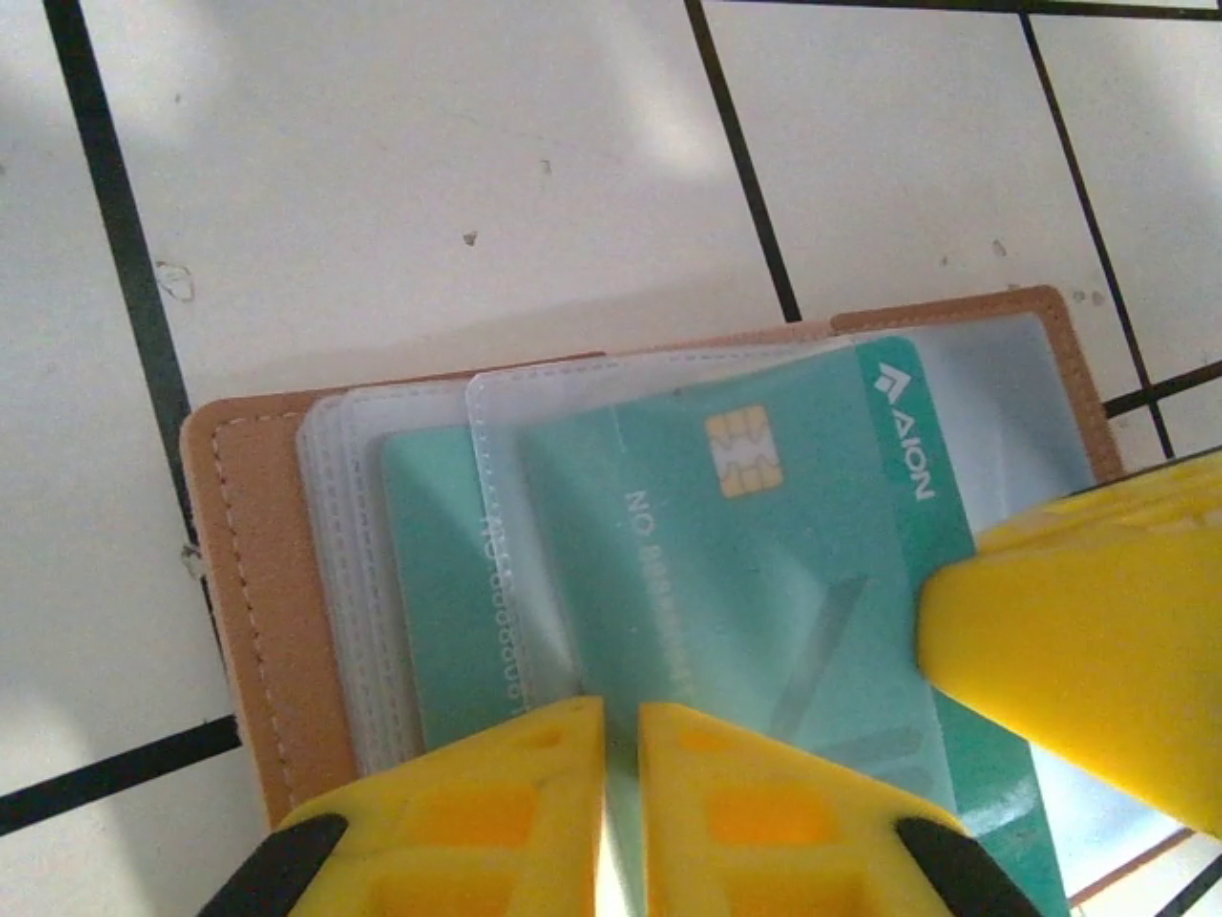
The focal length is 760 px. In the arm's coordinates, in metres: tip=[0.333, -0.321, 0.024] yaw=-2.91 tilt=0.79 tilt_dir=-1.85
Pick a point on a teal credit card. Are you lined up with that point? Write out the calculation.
Teal credit card: pixel (749, 530)
Spot straight below the gripper: (570, 723)
Error right in the image ≈ 0.013 m
Error up in the image ≈ 0.026 m
Image right, in the arm's axes = (cos(yaw), sin(yaw)) = (cos(-2.91), sin(-2.91)) = (-0.973, -0.230)
Image up, in the arm's axes = (-sin(yaw), cos(yaw)) = (0.230, -0.973)
Move = error right * image right + error up * image up = 0.013 * (-0.973, -0.230) + 0.026 * (0.230, -0.973) = (-0.007, -0.028) m
Goal = tip + move = (0.333, -0.321) + (-0.007, -0.028) = (0.326, -0.349) m
Distance to move = sqrt((-0.007)^2 + (-0.028)^2) = 0.029 m
Lined up (within 0.02 m)? 0.029 >= 0.02, so no
